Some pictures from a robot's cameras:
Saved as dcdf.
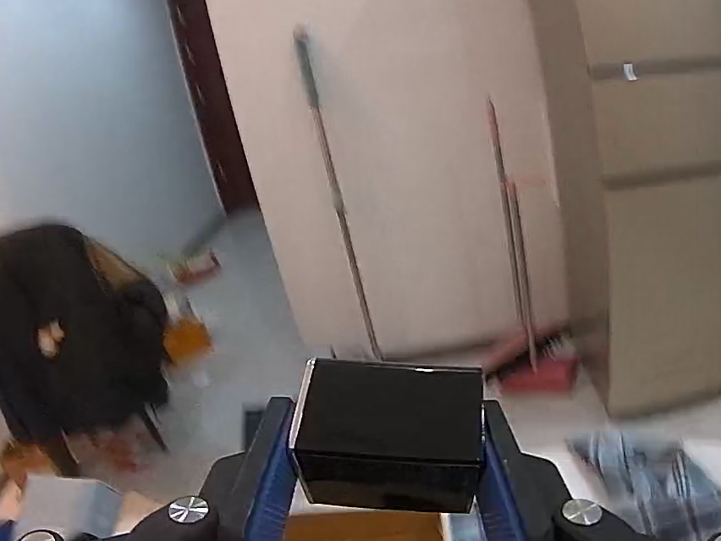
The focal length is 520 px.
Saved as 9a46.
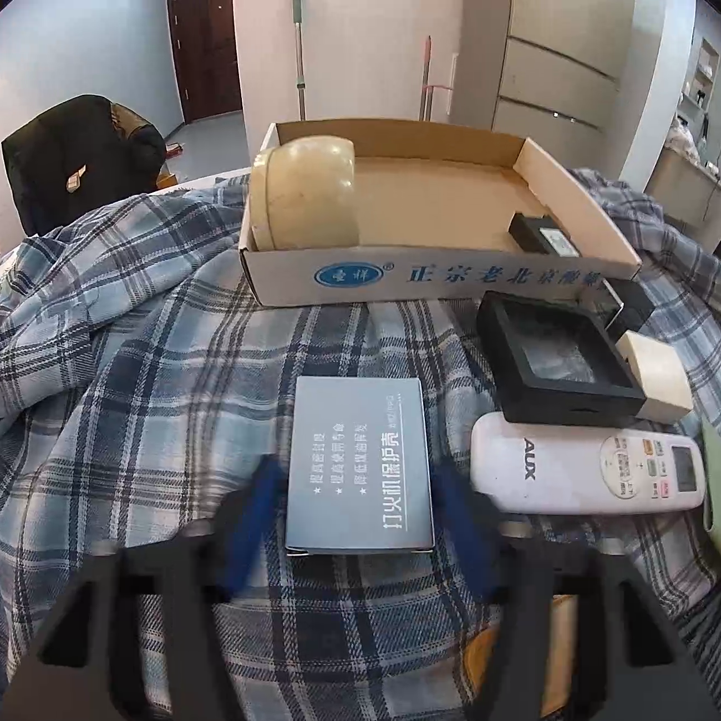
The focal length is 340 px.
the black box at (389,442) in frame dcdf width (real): 0.04 m
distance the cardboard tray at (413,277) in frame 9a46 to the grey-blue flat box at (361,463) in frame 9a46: 0.09 m
